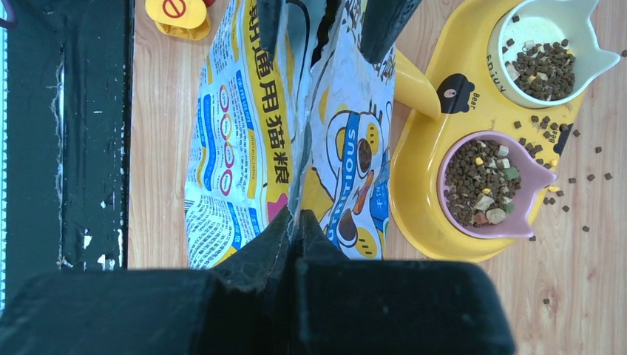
Out of the spot at pixel x=79, y=296 and the spot at pixel x=211, y=26, closest to the camera is the spot at pixel x=79, y=296.
Going straight from the spot at pixel x=79, y=296 to the spot at pixel x=490, y=126 covers 426 mm.
Comparing how far the spot at pixel x=319, y=250 and the spot at pixel x=490, y=126 are from the camera, the farther is the spot at pixel x=490, y=126.
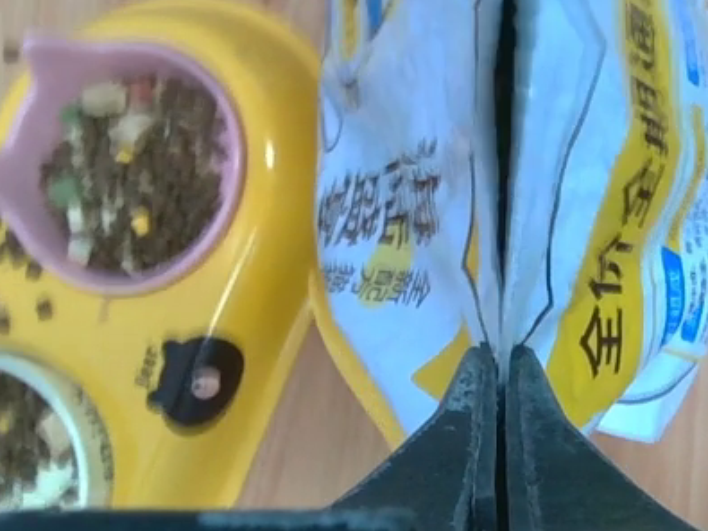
Out of the spot at pixel x=65, y=27 and the spot at pixel x=215, y=359, closest to the camera is the spot at pixel x=215, y=359.
Going straight from the spot at pixel x=215, y=359 to the spot at pixel x=515, y=205 covers 283 mm.
Comparing how far the spot at pixel x=153, y=83 and the spot at pixel x=411, y=497 are from the camera, the farther is the spot at pixel x=153, y=83.
